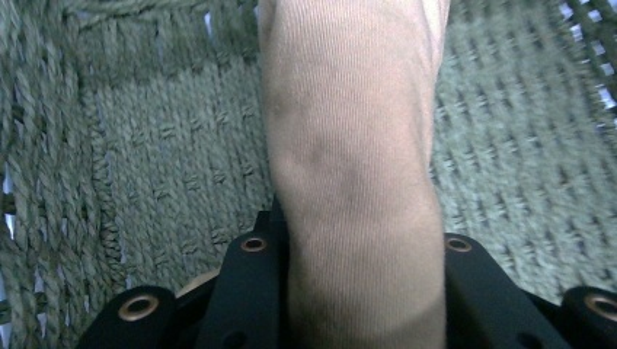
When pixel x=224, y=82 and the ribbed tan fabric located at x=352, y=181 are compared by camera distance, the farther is pixel x=224, y=82.
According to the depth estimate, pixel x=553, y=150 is 0.16m from the camera.
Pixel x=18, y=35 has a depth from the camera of 0.10m.
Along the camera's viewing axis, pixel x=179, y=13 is 0.16m out.
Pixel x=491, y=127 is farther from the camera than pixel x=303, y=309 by 0.10m.
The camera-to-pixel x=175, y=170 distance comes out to 0.14m.
